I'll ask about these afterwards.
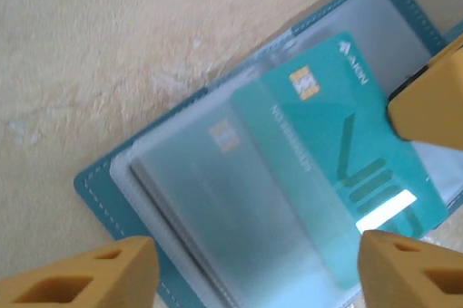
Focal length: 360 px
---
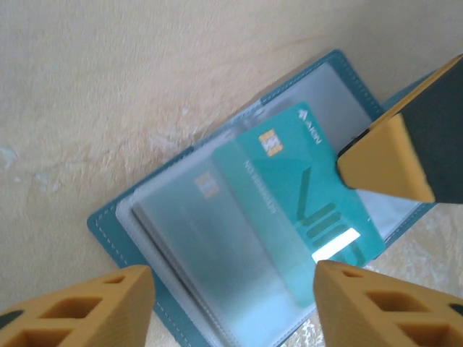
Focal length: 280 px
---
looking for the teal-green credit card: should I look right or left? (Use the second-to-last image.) right
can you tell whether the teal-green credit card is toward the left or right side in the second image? right
